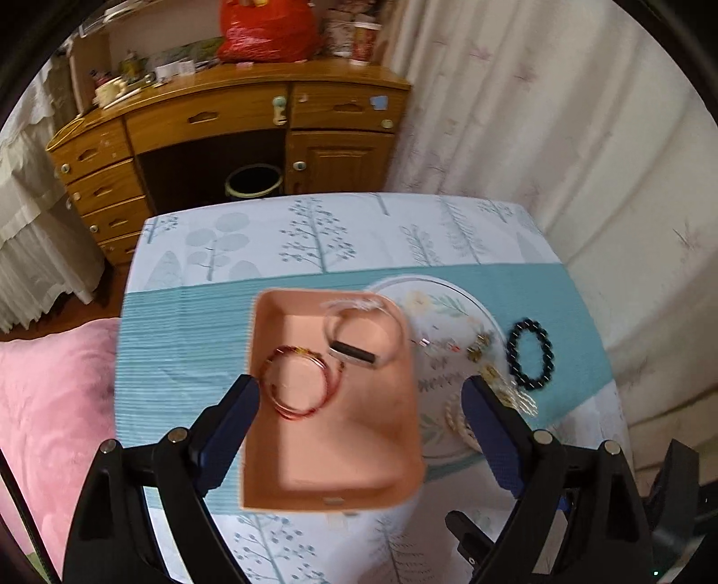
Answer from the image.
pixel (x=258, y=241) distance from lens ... 31 cm
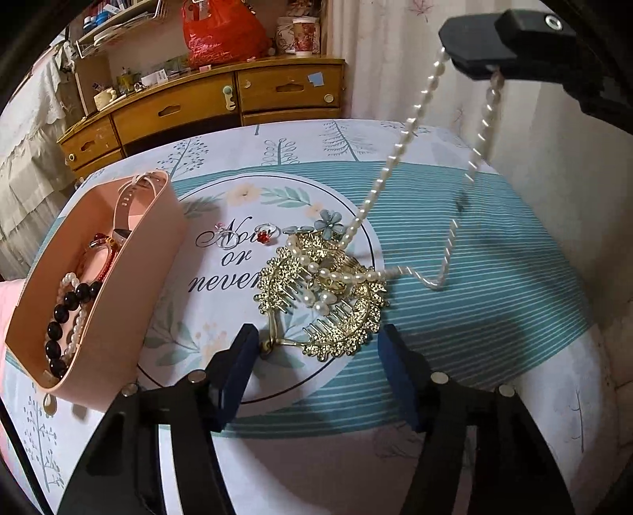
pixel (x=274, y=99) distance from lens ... 65 cm
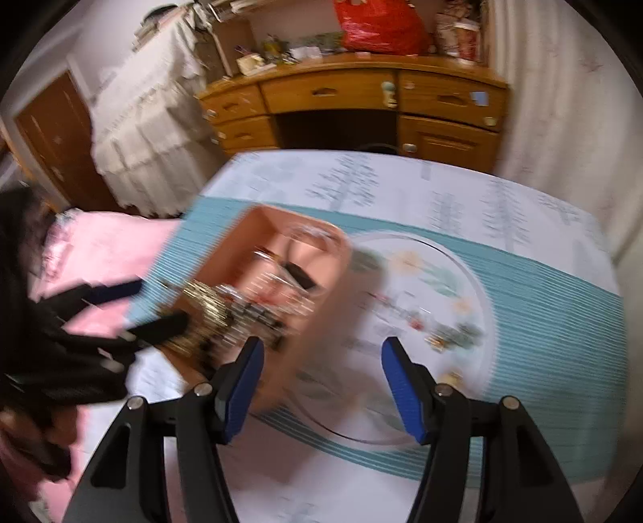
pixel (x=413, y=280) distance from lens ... 22 cm
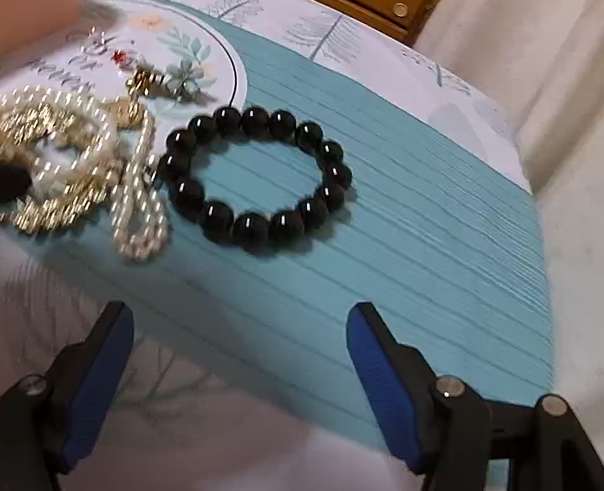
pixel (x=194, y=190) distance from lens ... 15 cm
